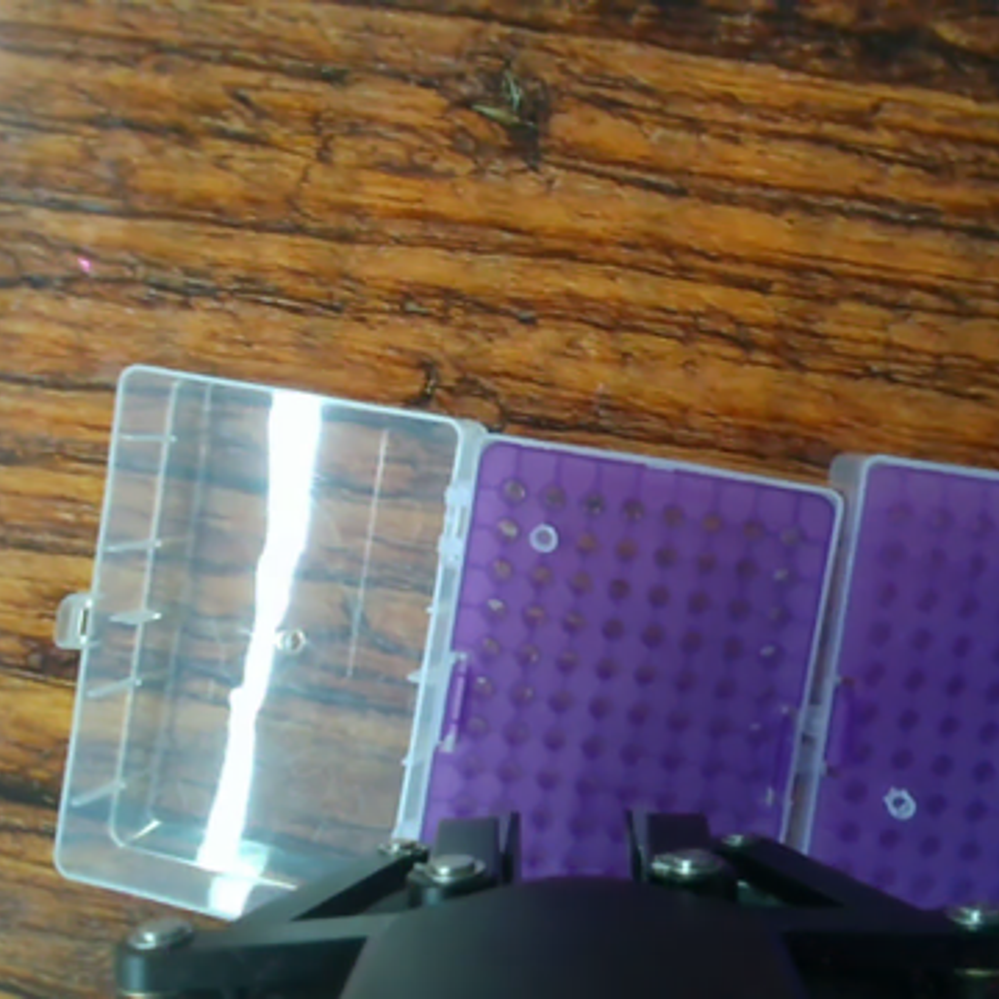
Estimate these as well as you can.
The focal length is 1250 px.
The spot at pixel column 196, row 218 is 0 mm above the work surface.
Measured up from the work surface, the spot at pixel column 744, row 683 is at 43 mm.
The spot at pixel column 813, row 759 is 41 mm above the work surface.
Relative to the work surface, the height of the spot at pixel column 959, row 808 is 45 mm.
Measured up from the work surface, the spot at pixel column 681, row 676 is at 43 mm.
